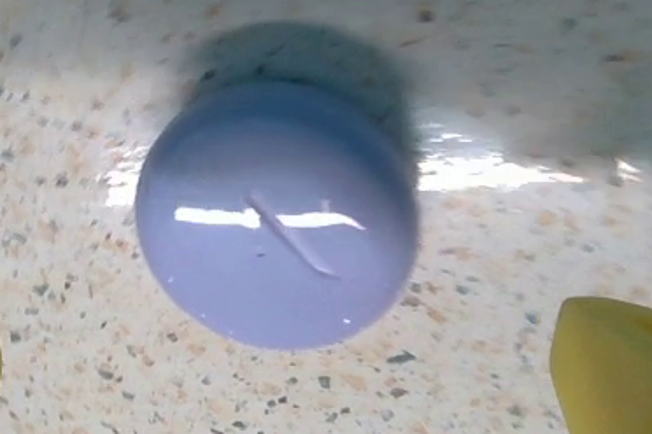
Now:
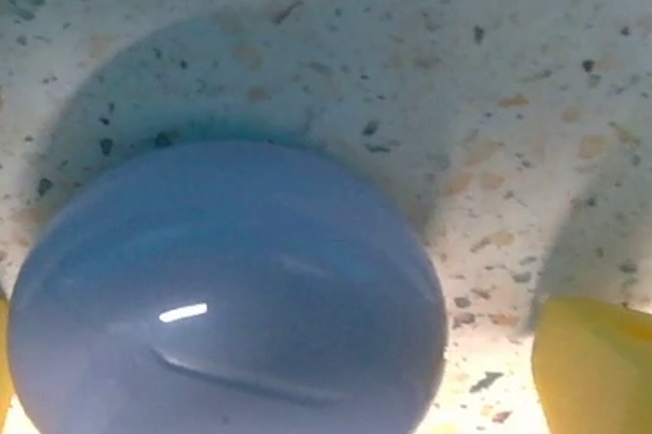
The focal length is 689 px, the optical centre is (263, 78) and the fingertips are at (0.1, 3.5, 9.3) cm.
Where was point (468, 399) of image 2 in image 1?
[382, 366]
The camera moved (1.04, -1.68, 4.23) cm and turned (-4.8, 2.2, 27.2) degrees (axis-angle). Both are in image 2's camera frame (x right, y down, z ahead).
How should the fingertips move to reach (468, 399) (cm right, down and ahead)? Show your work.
Same point in image 1: (382, 366)
Lens distortion: small
With the camera's turn undone = (382, 366) rotated by (4.8, -2.2, -27.2) degrees = (454, 224)
Disparity in y = 224 - 399 = -175 px
Pixels from centre = 224 - 78 = 146 px
Depth = (focal length * move down - pixels from centre * move ahead) / disparity = (689 * (-1.68) - 146 * 4.23) / (-175) = (-1157.52 - 617.58) / (-175) = -1775.1 / (-175) = 10.1 cm
Right of the camera = (x - centre x) * depth / focal length = (468 - 263) * 10.1 / 689 = 3.0 cm
Down from the camera = (y - centre y) * depth / focal length = (399 - 78) * 10.1 / 689 = 4.7 cm
Offset = (right, down, depth) - fingertips = (3.0, 4.7, 10.1) - (0.1, 3.5, 9.3) = (2.9, 1.2, 0.8) cm
Between the fingers? maybe
